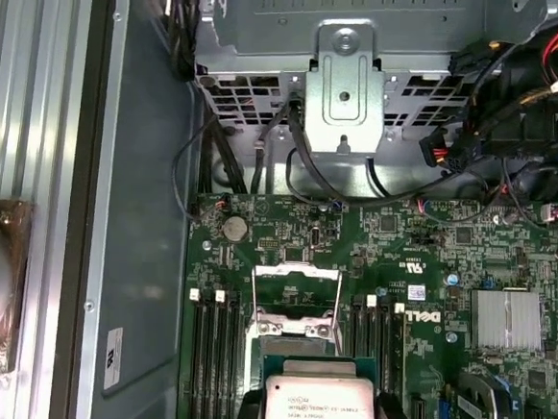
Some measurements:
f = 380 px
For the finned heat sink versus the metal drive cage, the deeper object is the finned heat sink.
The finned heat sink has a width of 4.9 centimeters.
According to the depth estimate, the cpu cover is 30.5 centimeters from the camera.
